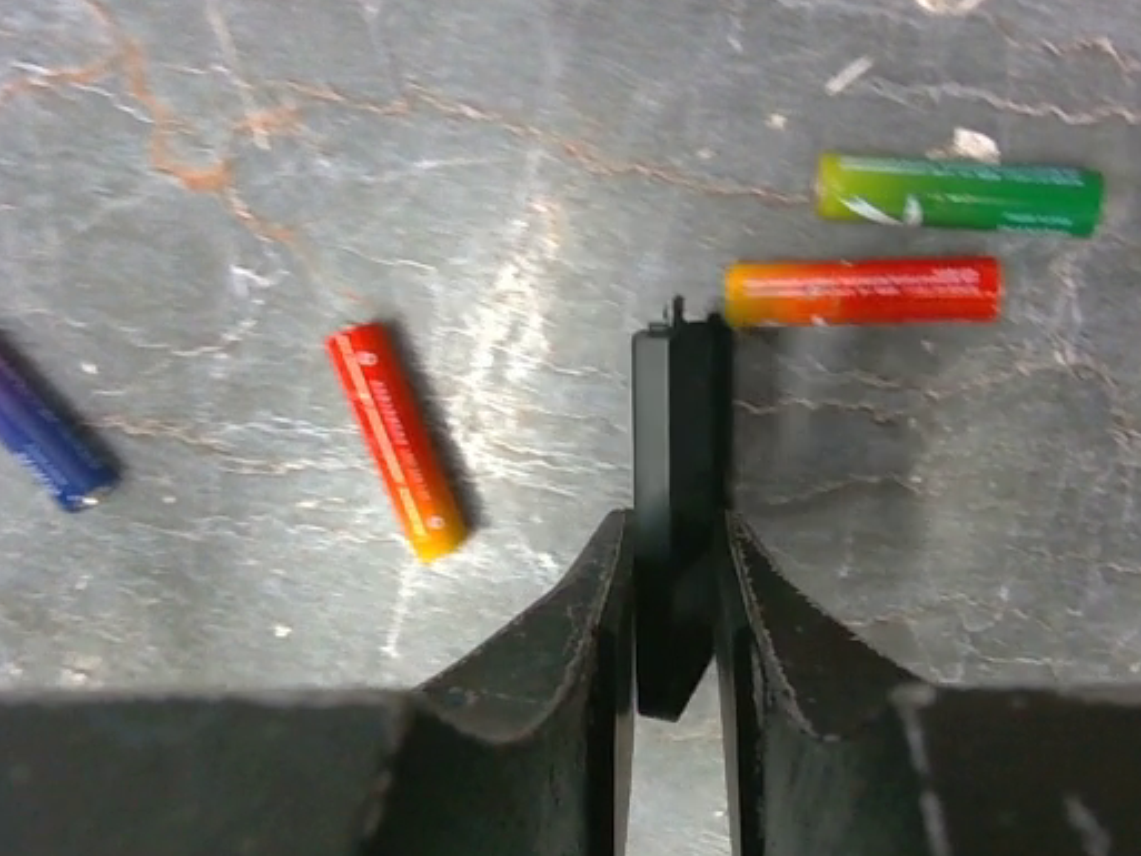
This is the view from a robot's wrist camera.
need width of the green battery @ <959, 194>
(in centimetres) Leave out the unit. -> 1.0
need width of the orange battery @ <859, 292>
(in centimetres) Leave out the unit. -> 1.0
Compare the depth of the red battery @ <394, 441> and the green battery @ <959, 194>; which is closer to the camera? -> green battery
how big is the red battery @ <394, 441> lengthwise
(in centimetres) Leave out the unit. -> 4.2
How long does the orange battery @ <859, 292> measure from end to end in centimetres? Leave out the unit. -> 4.3
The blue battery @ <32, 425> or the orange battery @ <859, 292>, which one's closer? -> orange battery
